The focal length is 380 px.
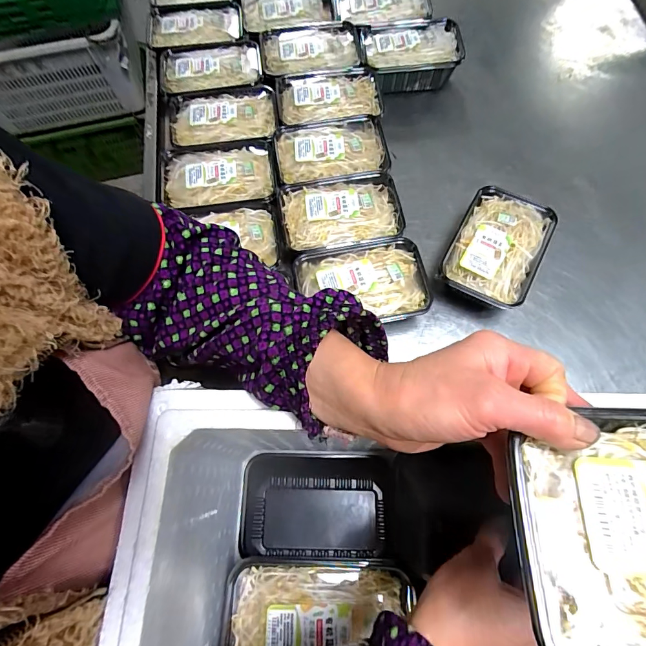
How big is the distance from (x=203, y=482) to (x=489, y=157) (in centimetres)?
67.6

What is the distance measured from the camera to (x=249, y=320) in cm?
26.0

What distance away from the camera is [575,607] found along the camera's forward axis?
0.567ft

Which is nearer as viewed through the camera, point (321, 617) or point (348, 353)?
point (348, 353)

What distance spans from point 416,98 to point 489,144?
16.9 cm

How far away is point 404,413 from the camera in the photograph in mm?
205

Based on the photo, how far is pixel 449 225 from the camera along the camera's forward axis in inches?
24.73

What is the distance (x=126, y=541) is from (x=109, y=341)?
0.440 feet

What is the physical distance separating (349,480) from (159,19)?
33.55 inches

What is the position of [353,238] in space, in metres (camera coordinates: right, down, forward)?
(0.044, -0.125, 0.564)

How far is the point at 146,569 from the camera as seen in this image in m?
0.239

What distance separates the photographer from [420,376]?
0.212 m

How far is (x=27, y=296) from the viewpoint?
20.0cm

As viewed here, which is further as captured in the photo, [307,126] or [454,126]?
[454,126]

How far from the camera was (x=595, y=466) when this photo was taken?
19.3 cm

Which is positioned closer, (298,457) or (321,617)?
(321,617)

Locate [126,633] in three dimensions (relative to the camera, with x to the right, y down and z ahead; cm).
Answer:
(-11.8, 18.6, 23.0)

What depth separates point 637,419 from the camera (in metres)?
0.205

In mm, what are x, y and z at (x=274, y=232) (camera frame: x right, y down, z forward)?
(-73, -136, 572)

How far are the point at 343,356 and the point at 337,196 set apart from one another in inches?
15.71

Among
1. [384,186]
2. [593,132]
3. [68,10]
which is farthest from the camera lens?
[68,10]

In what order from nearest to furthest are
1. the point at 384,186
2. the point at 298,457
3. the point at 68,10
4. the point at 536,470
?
the point at 536,470 < the point at 298,457 < the point at 384,186 < the point at 68,10

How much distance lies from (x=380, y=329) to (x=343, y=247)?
31.6 cm
